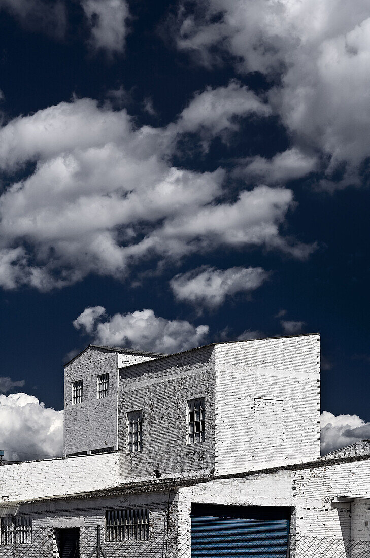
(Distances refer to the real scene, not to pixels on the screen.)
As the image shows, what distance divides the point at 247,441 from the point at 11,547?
11229 millimetres

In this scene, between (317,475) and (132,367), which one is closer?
(317,475)

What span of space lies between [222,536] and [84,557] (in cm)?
658

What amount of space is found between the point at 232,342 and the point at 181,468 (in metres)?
6.20

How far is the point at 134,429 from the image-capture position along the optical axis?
126 feet

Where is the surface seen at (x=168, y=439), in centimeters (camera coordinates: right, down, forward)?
(-79, 755, 3578)

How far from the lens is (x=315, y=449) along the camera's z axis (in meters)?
35.6

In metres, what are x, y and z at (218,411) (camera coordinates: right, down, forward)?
(1.48, 5.86, 33.53)

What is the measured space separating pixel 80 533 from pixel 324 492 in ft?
31.3

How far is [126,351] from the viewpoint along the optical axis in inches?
1601

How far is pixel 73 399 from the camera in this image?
43750mm

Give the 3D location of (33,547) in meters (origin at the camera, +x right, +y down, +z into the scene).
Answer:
(-6.35, 11.27, 31.89)

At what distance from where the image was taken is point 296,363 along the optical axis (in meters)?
35.8

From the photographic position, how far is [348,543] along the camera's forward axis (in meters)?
27.9

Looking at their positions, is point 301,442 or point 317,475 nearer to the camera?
point 317,475

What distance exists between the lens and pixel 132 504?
2731 cm

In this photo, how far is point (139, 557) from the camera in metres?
26.9

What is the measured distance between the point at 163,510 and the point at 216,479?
4278 millimetres

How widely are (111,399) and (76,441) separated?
4.28 m

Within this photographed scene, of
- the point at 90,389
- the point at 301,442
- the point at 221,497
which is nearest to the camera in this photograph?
the point at 221,497

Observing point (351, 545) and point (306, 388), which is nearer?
point (351, 545)

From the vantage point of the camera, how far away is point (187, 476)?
111ft

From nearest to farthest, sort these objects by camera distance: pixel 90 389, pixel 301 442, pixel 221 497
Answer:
pixel 221 497 < pixel 301 442 < pixel 90 389
